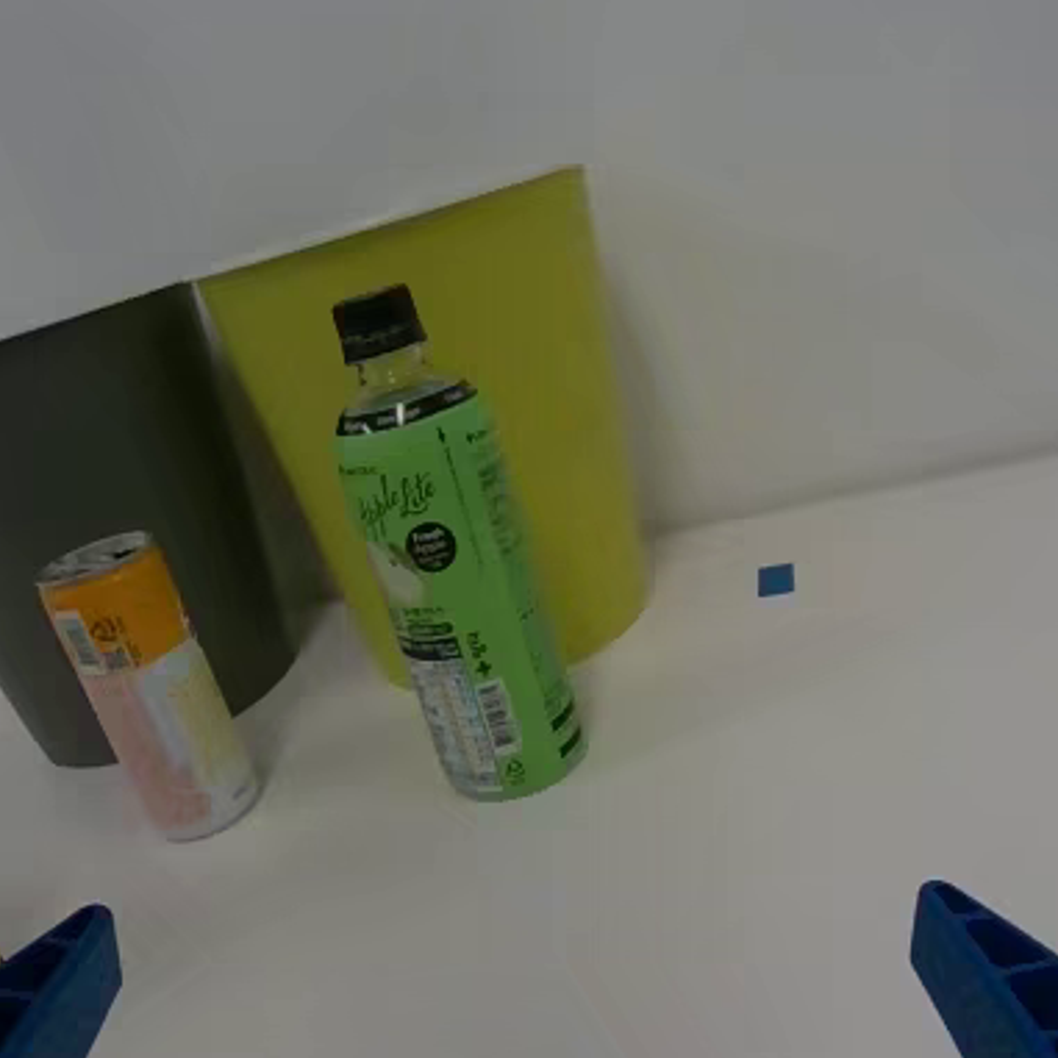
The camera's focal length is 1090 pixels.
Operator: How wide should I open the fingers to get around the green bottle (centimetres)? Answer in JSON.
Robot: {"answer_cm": 5.8}
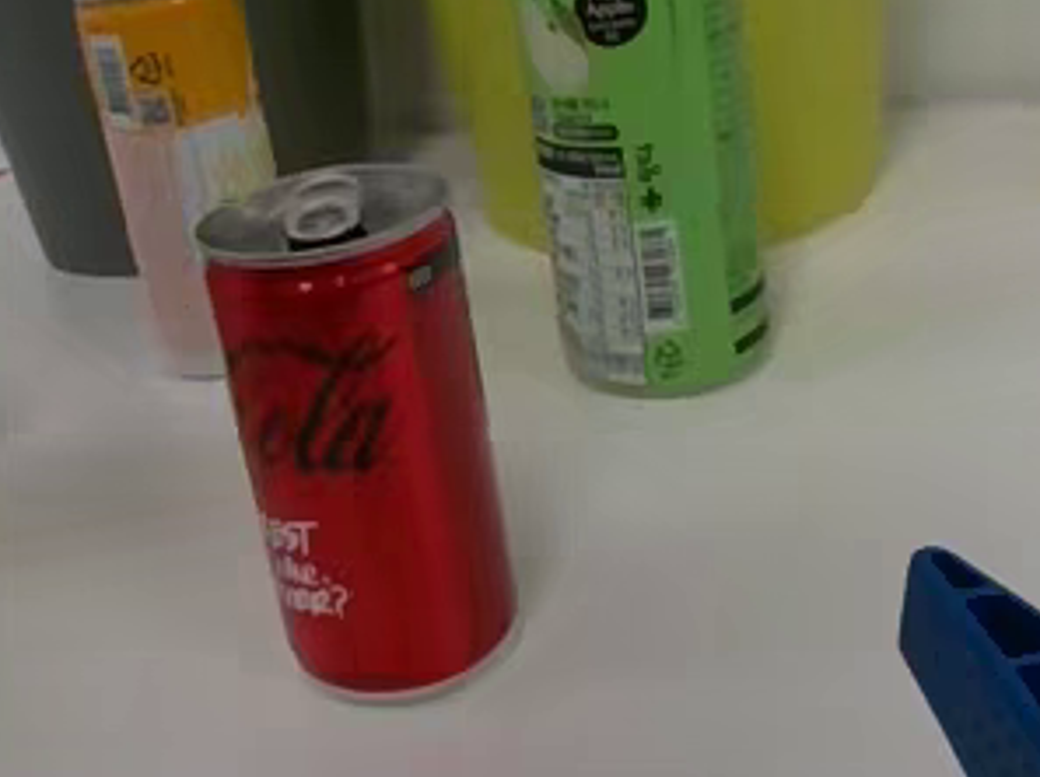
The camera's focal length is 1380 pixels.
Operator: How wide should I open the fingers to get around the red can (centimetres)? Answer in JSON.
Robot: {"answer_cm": 5.0}
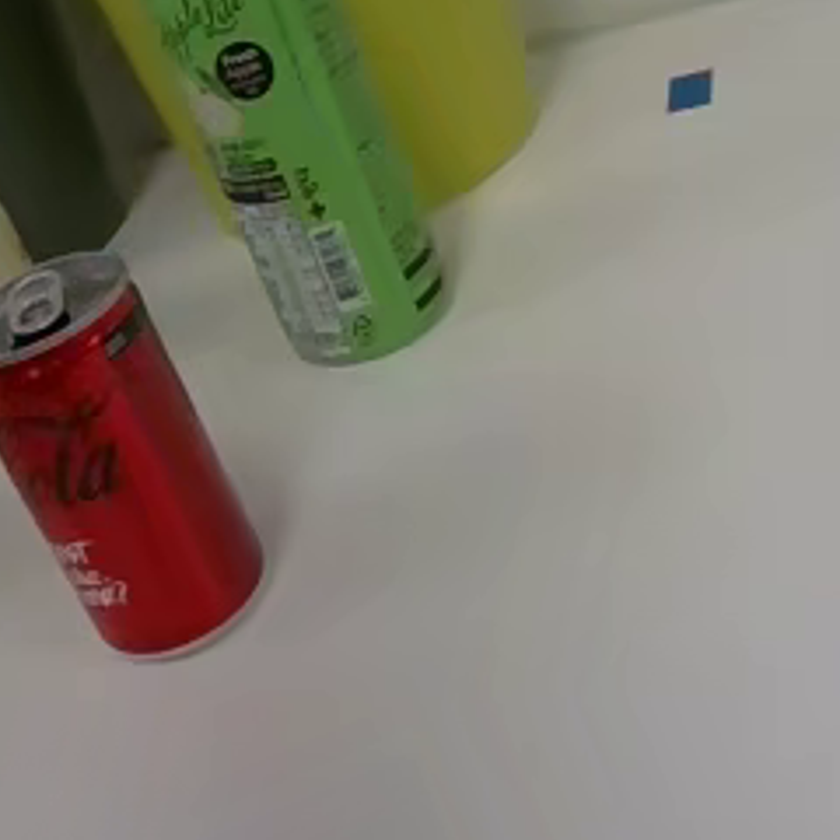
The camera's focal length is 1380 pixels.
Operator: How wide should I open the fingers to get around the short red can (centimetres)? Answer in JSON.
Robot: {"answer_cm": 4.9}
